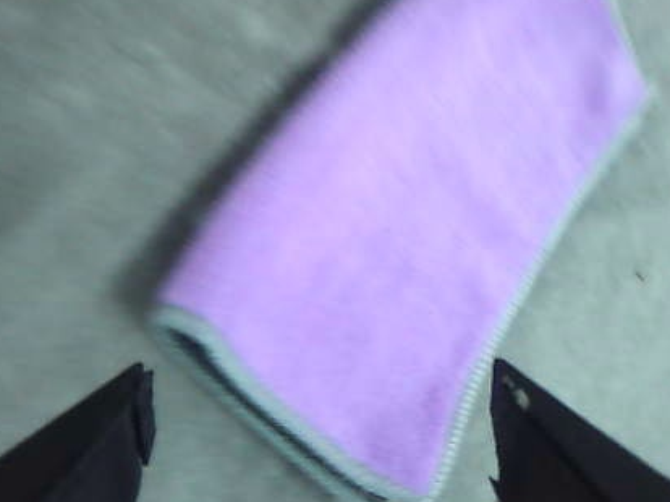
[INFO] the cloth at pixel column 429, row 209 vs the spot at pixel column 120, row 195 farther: The cloth at pixel column 429, row 209.
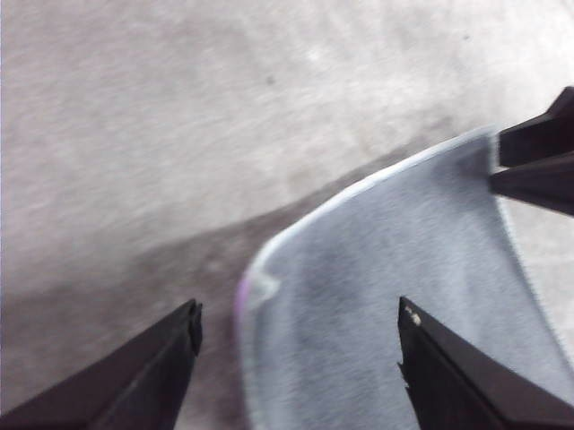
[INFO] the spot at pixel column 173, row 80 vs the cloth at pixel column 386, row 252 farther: The cloth at pixel column 386, row 252.
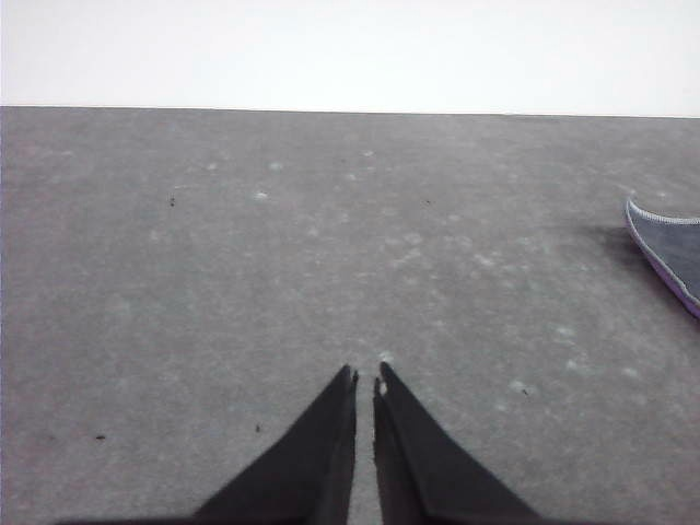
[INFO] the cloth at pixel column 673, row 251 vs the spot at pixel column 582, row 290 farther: The cloth at pixel column 673, row 251.
